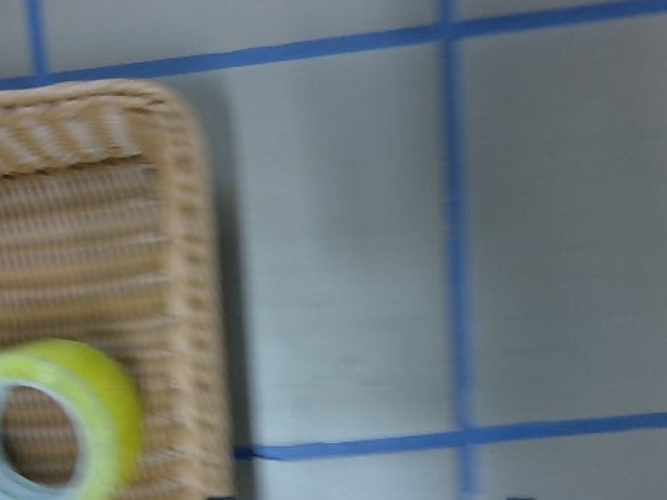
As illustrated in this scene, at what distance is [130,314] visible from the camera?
0.399 meters

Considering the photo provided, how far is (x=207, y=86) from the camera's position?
400 mm

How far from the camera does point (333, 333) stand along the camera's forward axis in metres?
0.406

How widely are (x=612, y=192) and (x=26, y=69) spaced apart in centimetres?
35.2

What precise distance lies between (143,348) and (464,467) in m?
0.208

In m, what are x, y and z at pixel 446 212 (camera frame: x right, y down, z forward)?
(0.066, -0.022, 0.400)

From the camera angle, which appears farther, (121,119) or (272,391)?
(272,391)

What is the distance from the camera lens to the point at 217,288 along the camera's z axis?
0.407 m

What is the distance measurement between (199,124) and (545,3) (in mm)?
209

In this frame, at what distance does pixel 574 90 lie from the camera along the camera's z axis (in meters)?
0.394

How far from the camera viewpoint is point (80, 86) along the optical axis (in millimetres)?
331

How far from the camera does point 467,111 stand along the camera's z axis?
39.6 centimetres

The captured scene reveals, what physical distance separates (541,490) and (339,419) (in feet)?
0.429

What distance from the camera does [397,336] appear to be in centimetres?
40.5

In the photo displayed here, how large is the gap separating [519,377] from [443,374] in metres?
0.045

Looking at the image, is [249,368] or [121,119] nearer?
[121,119]

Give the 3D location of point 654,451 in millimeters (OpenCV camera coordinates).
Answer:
(194, 121, 404)

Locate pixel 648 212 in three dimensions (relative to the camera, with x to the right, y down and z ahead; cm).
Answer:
(18.2, -2.1, 39.7)

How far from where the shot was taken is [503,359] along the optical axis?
404 millimetres

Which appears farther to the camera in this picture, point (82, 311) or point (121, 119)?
point (82, 311)

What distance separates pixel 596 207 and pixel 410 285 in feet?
0.381
